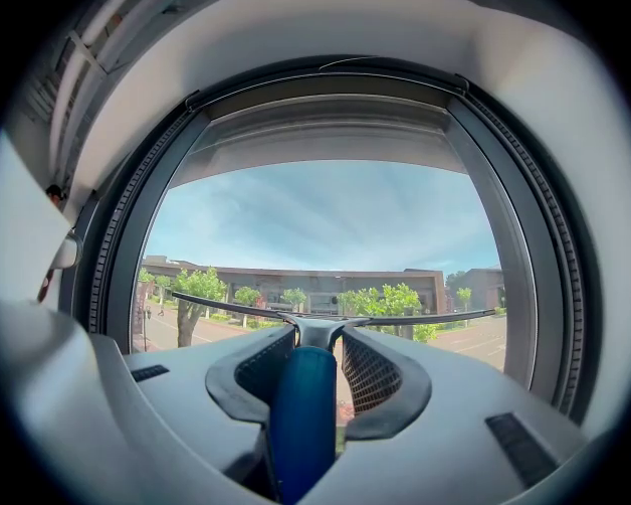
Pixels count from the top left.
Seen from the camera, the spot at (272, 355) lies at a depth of seventy-four millimetres.
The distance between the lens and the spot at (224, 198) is three hundred eighty-three millimetres.
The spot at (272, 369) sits seventy-three millimetres from the camera.
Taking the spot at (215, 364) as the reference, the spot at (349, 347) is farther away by thirty-nine millimetres.
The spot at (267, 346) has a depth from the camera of seventy-one millimetres.
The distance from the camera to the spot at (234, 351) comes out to sixty millimetres.
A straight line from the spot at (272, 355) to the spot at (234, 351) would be twenty-three millimetres long.
